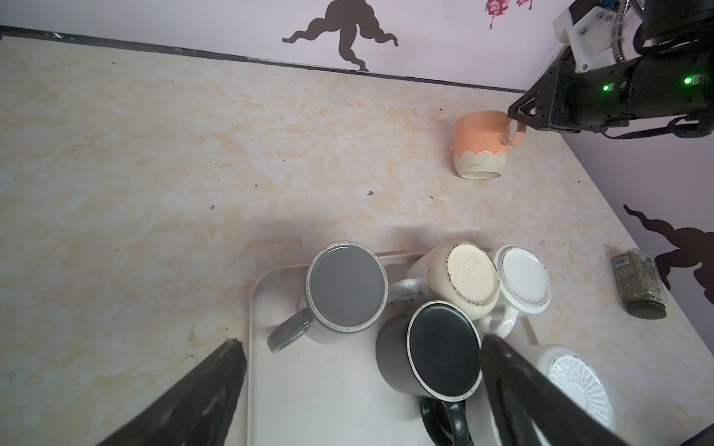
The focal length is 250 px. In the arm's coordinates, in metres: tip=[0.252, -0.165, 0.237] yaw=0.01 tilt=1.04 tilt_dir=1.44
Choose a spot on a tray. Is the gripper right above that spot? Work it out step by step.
Tray: pixel (321, 397)
Going straight down, the gripper lands at: (312, 370)
Error right in the image ≈ 0.012 m
Error up in the image ≈ -0.023 m
Image right, in the arm's axes = (cos(yaw), sin(yaw)) = (cos(0.01), sin(0.01)) = (1.000, 0.010)
Image up, in the arm's axes = (-sin(yaw), cos(yaw)) = (-0.010, 1.000)
Move = error right × image right + error up × image up = 0.012 × (1.000, 0.010) + (-0.023) × (-0.010, 1.000) = (0.012, -0.023) m
Target = tip + move = (0.252, -0.165) + (0.012, -0.023) = (0.264, -0.188) m
Length of the move = √(0.012² + (-0.023)²) = 0.026 m
Lined up (within 0.02 m)? 0.026 ≥ 0.02, so no
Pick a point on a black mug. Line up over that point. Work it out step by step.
Black mug: pixel (427, 339)
Going straight down, the gripper lands at: (312, 370)
Error right in the image ≈ 0.098 m
Error up in the image ≈ 0.020 m
Image right, in the arm's axes = (cos(yaw), sin(yaw)) = (cos(0.01), sin(0.01)) = (1.000, 0.010)
Image up, in the arm's axes = (-sin(yaw), cos(yaw)) = (-0.010, 1.000)
Move = error right × image right + error up × image up = 0.098 × (1.000, 0.010) + 0.020 × (-0.010, 1.000) = (0.098, 0.021) m
Target = tip + move = (0.252, -0.165) + (0.098, 0.021) = (0.350, -0.144) m
Length of the move = √(0.098² + 0.021²) = 0.100 m
Lined up before moving (within 0.02 m)? 0.100 ≥ 0.02, so no
